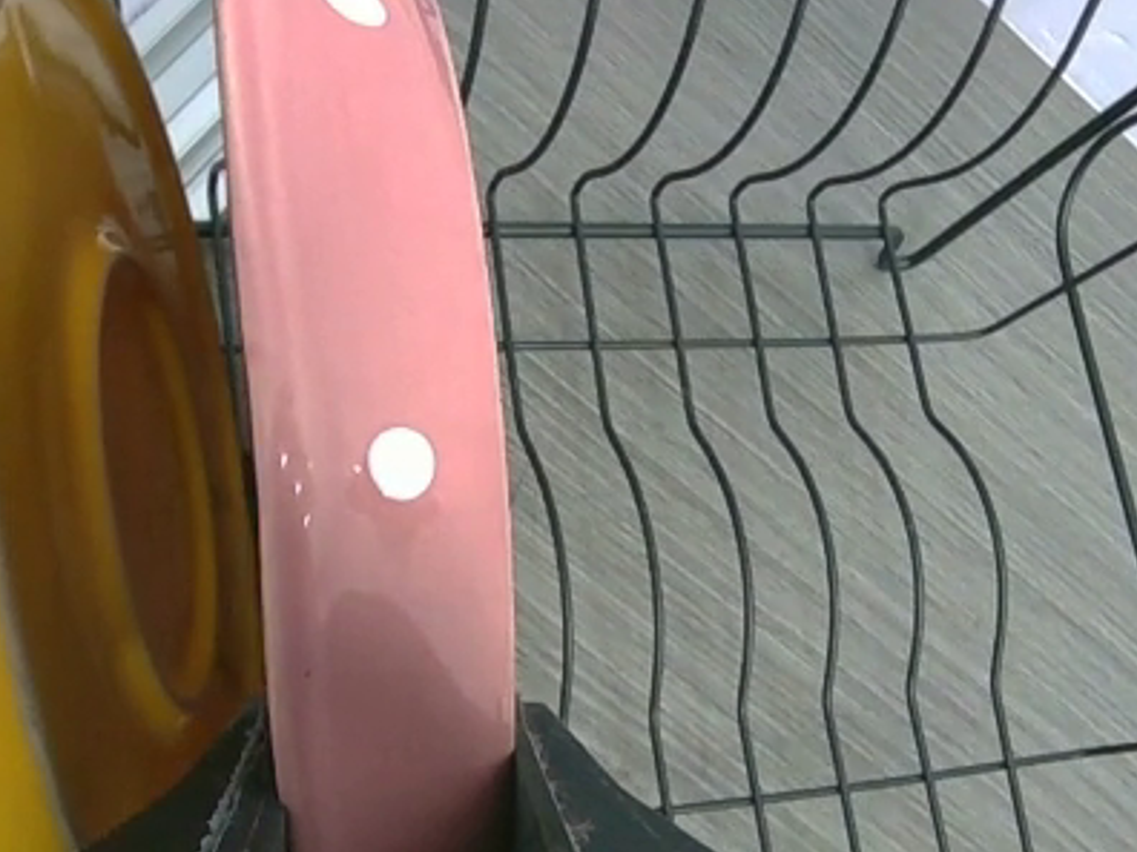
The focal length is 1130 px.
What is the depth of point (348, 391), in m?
0.107
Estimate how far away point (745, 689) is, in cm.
33.0
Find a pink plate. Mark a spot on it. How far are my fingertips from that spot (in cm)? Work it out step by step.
Where the fingertips would meet: at (402, 726), depth ≈ 14.9 cm
Pink plate: at (351, 187), depth ≈ 10.9 cm
Forward = object depth - fingertip depth = 10.9 - 14.9 = -4.0 cm
Right of the fingertips ≈ -0.4 cm
Down from the fingertips ≈ -5.7 cm
Distance = sqrt(forward^2 + right^2 + down^2) = sqrt((-4.0)^2 + (-0.4)^2 + (-5.7)^2) = 7.0 cm
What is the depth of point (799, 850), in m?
0.327
